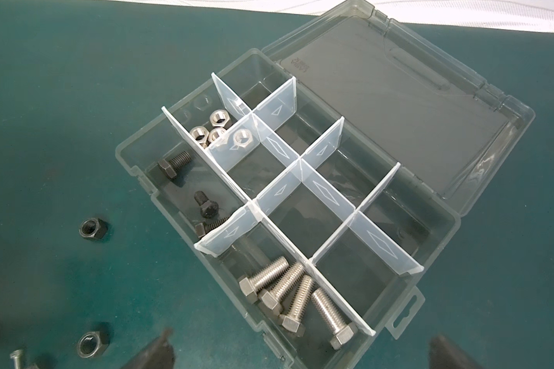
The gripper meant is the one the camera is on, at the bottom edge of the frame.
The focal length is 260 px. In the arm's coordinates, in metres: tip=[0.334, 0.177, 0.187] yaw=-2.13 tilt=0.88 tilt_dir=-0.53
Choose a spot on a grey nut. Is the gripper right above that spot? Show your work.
Grey nut: pixel (92, 344)
Spot straight below the gripper: (300, 335)
Gap right in the picture ≈ -0.201 m
Gap up in the picture ≈ -0.008 m
Picture right, in the arm's axes = (cos(yaw), sin(yaw)) = (cos(-2.13), sin(-2.13)) = (-0.531, -0.848)
Picture up, in the arm's axes = (-sin(yaw), cos(yaw)) = (0.848, -0.531)
Move = gap right * picture right + gap up * picture up = -0.201 * (-0.531, -0.848) + (-0.008) * (0.848, -0.531) = (0.100, 0.175) m
Target = tip + move = (0.334, 0.177) + (0.100, 0.175) = (0.434, 0.352) m
Distance to move = sqrt(0.100^2 + 0.175^2) = 0.202 m
Lined up (within 0.02 m)? 0.202 >= 0.02, so no
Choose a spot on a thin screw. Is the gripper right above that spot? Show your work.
Thin screw: pixel (18, 356)
Spot straight below the gripper: (300, 335)
Gap right in the picture ≈ -0.268 m
Gap up in the picture ≈ -0.016 m
Picture right, in the arm's axes = (cos(yaw), sin(yaw)) = (cos(-2.13), sin(-2.13)) = (-0.531, -0.848)
Picture up, in the arm's axes = (-sin(yaw), cos(yaw)) = (0.848, -0.531)
Move = gap right * picture right + gap up * picture up = -0.268 * (-0.531, -0.848) + (-0.016) * (0.848, -0.531) = (0.129, 0.236) m
Target = tip + move = (0.334, 0.177) + (0.129, 0.236) = (0.463, 0.413) m
Distance to move = sqrt(0.129^2 + 0.236^2) = 0.269 m
Lined up (within 0.02 m)? 0.269 >= 0.02, so no
